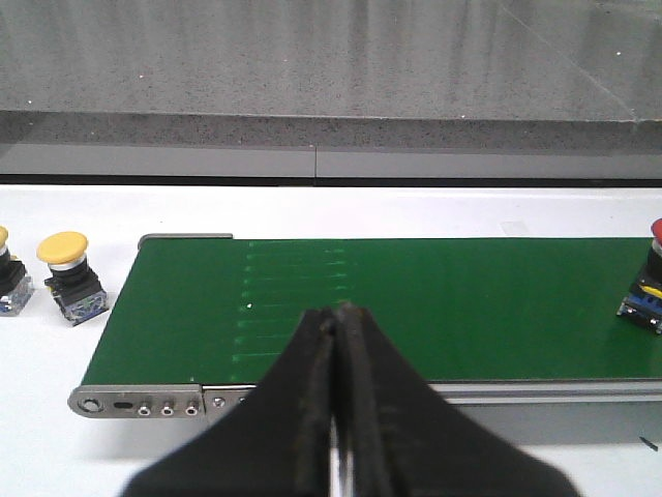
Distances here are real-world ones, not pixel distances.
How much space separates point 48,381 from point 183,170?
30.2cm

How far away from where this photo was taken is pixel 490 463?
6.2cm

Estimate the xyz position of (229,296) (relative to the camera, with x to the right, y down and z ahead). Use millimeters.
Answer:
(-78, 54, 383)

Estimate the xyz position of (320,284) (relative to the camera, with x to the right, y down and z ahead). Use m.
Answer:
(-0.009, 0.046, 0.397)

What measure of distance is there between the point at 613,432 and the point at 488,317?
12.5 centimetres

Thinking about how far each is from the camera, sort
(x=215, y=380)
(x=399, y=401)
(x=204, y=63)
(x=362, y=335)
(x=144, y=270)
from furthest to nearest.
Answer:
1. (x=204, y=63)
2. (x=144, y=270)
3. (x=215, y=380)
4. (x=362, y=335)
5. (x=399, y=401)

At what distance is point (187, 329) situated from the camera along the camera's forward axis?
0.355 meters

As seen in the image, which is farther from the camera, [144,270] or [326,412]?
[144,270]

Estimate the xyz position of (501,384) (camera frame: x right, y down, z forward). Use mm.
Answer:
(109, 102, 327)

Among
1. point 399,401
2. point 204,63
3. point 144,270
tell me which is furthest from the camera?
point 204,63

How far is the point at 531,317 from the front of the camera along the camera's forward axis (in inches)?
14.68

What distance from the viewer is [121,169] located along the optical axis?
0.626 meters

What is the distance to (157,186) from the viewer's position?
24.79 inches

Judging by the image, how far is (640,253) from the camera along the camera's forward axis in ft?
1.419

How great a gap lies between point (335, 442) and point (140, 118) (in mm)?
549

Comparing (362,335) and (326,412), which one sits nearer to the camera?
(326,412)

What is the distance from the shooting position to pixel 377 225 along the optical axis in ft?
1.905

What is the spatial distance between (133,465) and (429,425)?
34.1 cm

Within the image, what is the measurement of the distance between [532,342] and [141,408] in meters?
0.261

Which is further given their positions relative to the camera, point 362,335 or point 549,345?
point 549,345

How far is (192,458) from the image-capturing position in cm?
6.3

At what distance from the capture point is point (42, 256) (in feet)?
1.337

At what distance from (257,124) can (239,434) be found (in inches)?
21.40
